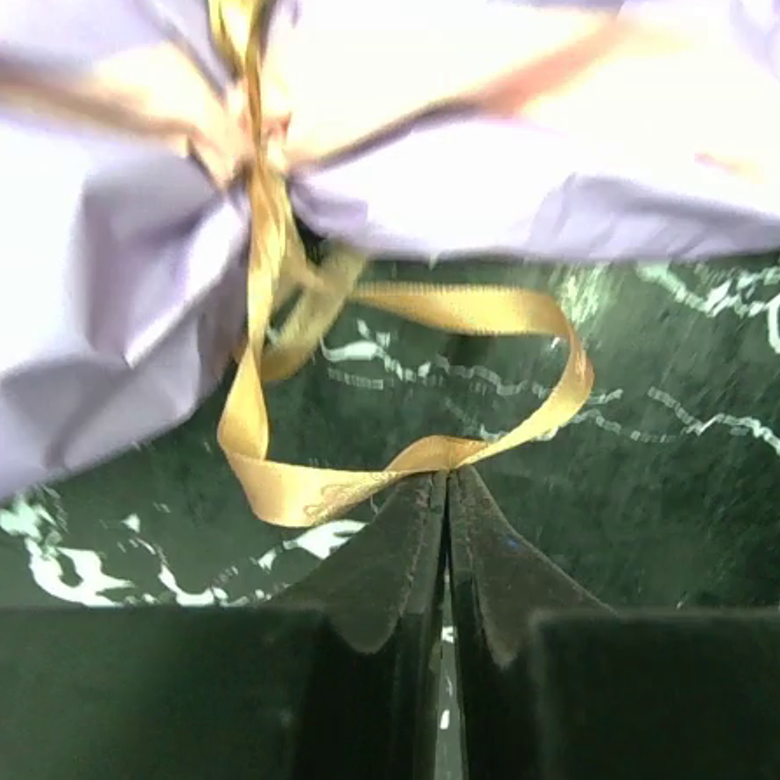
Input: Where is the gathered wrapping paper at (4, 282) left-right relative to the gripper fingers, and how far, in cm? Tell me briefly.
Output: Around 7.0cm to the left.
Input: Would the gripper still be short of the gathered wrapping paper at (4, 282) after advancing 2cm in the direction it points? (Y/N)
Output: N
